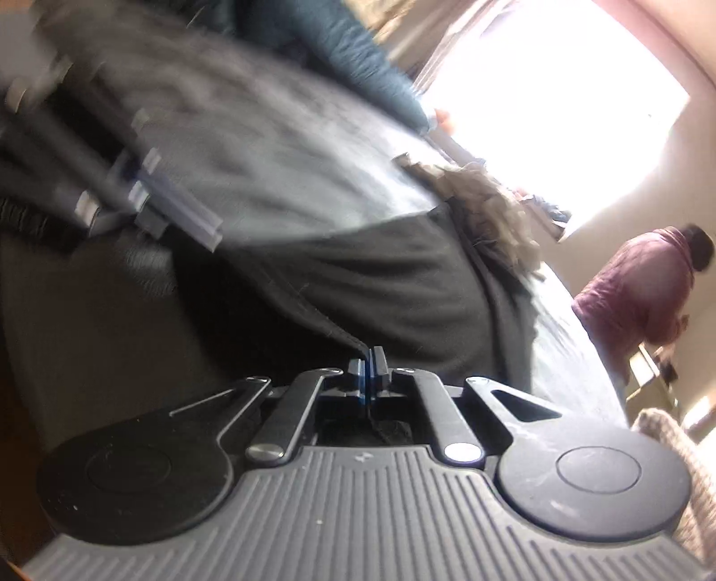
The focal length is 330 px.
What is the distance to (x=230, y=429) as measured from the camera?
2.51 inches

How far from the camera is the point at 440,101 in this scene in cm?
227.0

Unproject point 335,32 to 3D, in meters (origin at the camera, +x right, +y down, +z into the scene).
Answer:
(-0.084, -0.756, 0.826)

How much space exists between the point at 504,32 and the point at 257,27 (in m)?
2.255

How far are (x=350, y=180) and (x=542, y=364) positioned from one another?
1.114 feet

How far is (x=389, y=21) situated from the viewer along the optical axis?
155.6 centimetres

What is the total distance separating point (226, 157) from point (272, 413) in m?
0.231

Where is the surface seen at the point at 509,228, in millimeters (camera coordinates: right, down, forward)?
(344, -112, 721)

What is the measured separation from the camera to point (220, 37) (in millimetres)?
596

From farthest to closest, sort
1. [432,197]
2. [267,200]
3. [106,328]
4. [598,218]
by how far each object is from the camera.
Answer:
[598,218] → [432,197] → [267,200] → [106,328]

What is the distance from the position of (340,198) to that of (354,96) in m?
0.996

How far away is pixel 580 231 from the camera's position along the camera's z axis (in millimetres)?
1865

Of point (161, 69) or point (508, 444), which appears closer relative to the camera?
point (508, 444)

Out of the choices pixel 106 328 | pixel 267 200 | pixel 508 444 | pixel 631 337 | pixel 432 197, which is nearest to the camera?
pixel 508 444

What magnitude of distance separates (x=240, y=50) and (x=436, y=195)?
1.885 feet

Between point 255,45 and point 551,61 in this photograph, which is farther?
point 551,61

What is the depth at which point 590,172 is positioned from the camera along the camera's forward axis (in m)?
2.170

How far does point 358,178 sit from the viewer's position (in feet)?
1.369

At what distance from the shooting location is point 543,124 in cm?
224.2

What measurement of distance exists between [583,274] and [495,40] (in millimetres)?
1903

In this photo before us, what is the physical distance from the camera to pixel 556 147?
2.253 meters

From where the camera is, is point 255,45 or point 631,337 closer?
point 255,45

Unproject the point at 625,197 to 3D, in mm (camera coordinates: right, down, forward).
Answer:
(1743, -522, 1650)
